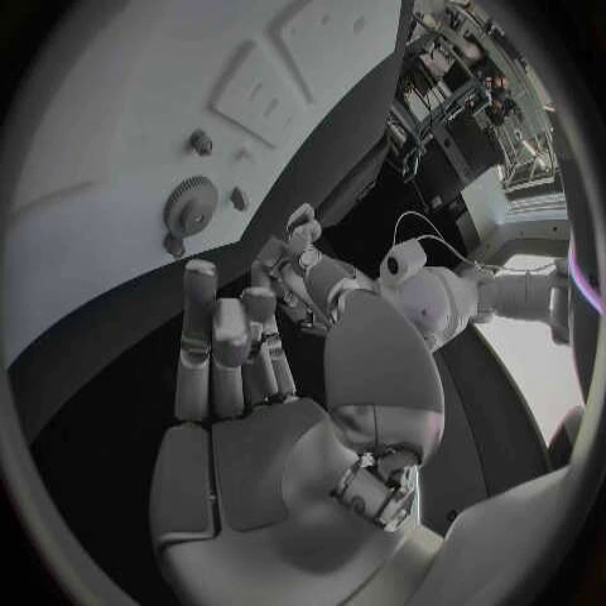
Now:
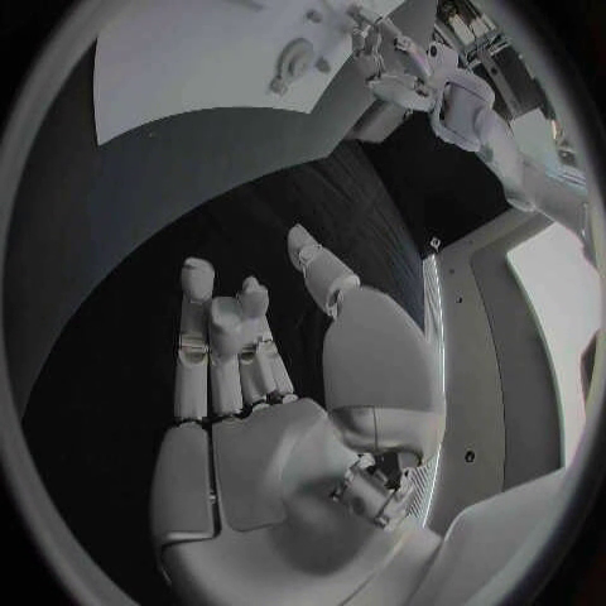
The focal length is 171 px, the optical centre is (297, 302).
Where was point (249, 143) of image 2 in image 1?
[162, 293]
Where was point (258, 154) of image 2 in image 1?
[179, 294]
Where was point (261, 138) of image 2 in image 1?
[178, 282]
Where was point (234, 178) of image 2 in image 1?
[155, 322]
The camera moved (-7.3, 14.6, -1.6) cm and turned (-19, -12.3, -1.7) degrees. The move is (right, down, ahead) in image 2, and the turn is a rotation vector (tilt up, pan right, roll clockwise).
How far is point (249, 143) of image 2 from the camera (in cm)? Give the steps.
In image 1: (162, 293)
Lens distortion: too large to triangulate
Estimated depth ≈ 26.4 cm
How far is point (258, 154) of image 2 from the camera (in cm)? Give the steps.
In image 1: (179, 294)
Lens distortion: too large to triangulate
Estimated depth ≈ 31.7 cm
